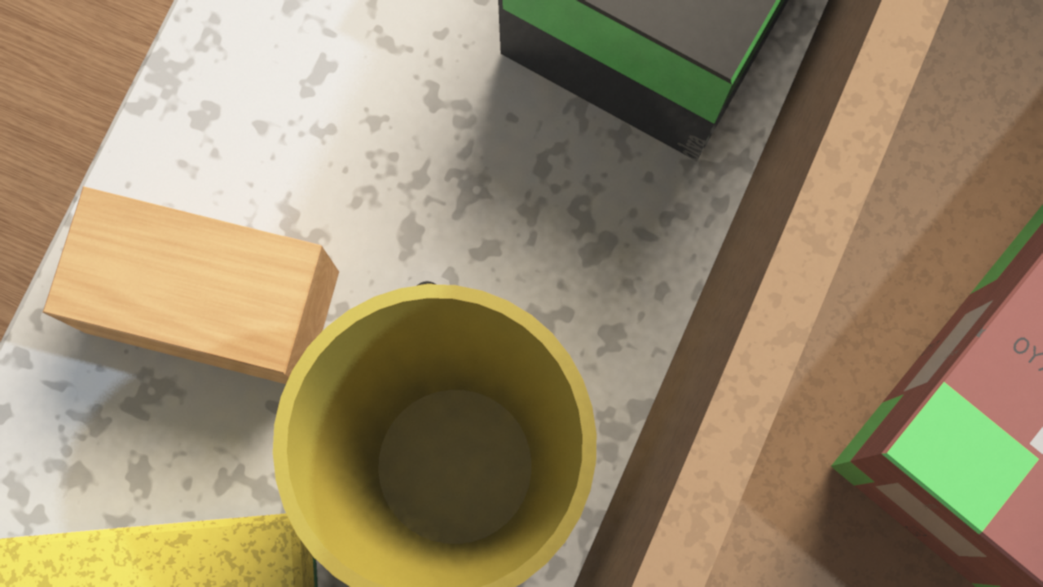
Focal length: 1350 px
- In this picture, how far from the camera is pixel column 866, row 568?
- The distance between the lens and pixel column 866, row 568 is 36.6 cm.
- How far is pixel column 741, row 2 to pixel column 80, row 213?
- Measured in 3D, the distance from pixel column 741, row 2 to pixel column 80, row 213 is 17.7 cm.
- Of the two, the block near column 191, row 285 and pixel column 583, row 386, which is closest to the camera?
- Comparing the block near column 191, row 285 with pixel column 583, row 386, the nearer to the camera is pixel column 583, row 386.
